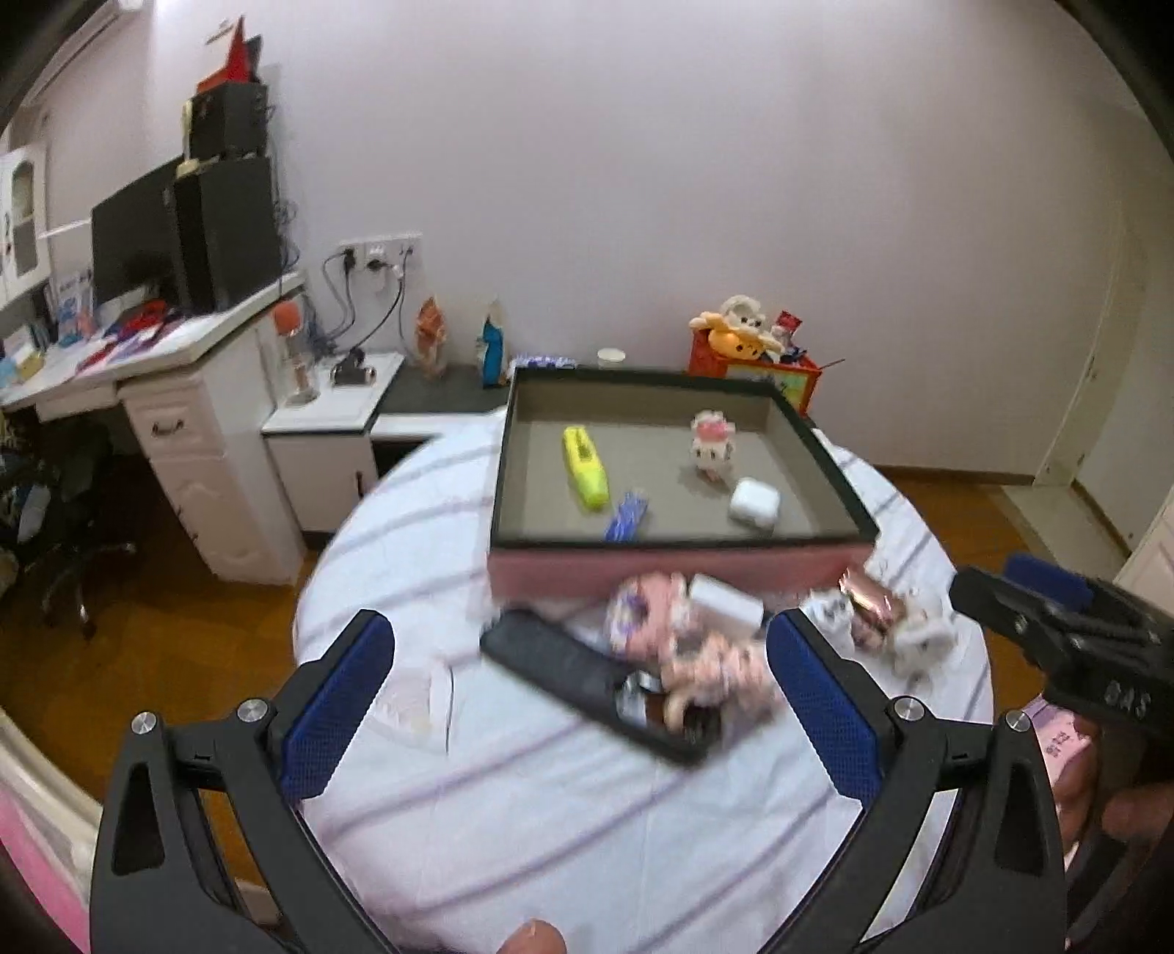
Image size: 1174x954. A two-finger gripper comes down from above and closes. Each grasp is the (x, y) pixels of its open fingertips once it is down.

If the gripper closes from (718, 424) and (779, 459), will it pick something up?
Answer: No

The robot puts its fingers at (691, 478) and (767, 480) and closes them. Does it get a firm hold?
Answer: No

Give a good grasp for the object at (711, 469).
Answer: [[676, 453], [744, 448]]

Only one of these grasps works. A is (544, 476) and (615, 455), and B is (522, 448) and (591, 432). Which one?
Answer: A

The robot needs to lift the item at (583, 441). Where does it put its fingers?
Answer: [[556, 470], [608, 466]]

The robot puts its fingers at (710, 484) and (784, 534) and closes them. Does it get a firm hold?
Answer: No

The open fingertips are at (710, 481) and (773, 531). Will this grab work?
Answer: No

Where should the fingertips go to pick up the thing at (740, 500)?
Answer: [[718, 498], [787, 527]]

